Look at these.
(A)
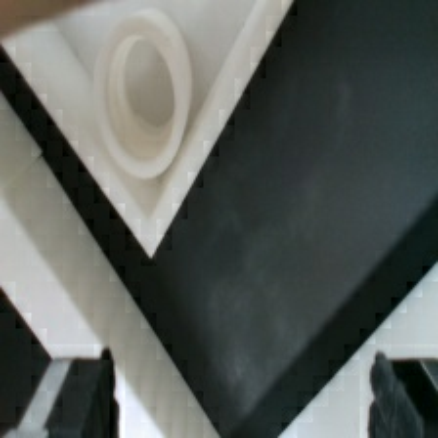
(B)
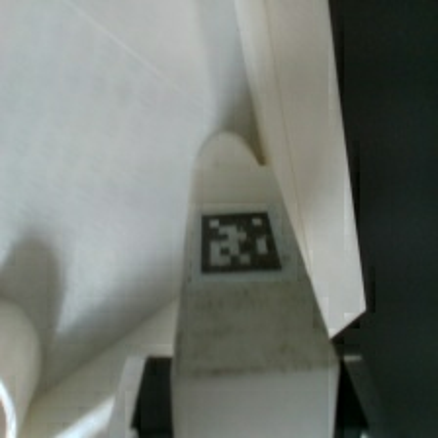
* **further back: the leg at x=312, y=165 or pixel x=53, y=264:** Pixel x=53, y=264
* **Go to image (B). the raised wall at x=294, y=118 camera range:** 11.4 cm
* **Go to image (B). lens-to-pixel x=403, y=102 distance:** 14.7 cm
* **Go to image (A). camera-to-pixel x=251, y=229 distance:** 14.9 cm
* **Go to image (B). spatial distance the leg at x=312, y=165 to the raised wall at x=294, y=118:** 1.3 cm
